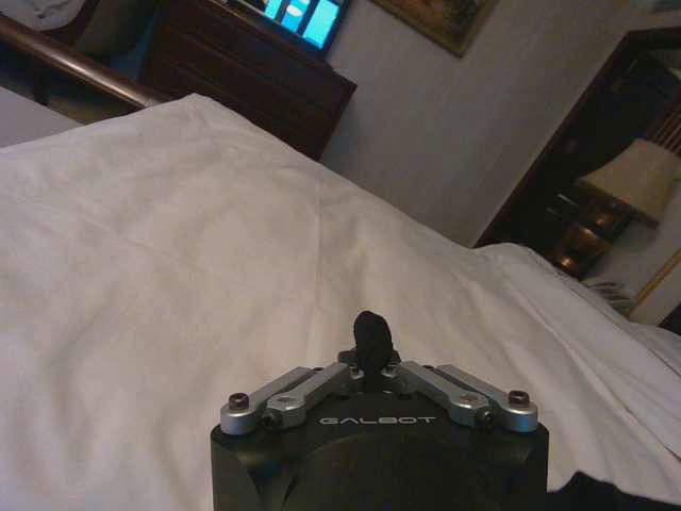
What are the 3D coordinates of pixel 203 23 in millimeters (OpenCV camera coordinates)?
(-769, -1308, 2309)

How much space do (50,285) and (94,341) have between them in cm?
6.4

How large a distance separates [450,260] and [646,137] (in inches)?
80.62

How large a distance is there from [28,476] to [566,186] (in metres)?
3.409

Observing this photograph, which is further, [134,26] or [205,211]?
[134,26]

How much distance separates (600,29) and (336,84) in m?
2.004

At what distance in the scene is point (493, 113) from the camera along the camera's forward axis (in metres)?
3.138

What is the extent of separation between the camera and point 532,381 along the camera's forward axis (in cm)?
63.0

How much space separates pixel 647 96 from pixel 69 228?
3.412m

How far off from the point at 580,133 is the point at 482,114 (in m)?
0.710

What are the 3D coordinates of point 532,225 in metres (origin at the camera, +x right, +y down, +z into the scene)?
(1.442, -0.269, 3.188)

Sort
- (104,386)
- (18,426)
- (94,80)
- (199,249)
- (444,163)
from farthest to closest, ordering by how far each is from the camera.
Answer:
1. (444,163)
2. (94,80)
3. (199,249)
4. (104,386)
5. (18,426)

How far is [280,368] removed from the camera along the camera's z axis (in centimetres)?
36.7

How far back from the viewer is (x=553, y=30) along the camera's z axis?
293.0 cm

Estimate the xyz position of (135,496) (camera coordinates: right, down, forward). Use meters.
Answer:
(-0.112, 0.128, 0.225)

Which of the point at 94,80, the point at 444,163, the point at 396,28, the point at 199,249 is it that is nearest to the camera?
the point at 199,249

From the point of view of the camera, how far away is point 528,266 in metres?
1.330

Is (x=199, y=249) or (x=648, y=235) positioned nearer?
(x=199, y=249)

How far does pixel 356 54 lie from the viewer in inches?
113.67

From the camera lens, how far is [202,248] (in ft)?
1.575

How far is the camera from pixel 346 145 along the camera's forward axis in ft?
10.311

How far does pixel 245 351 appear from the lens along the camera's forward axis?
36.6 centimetres
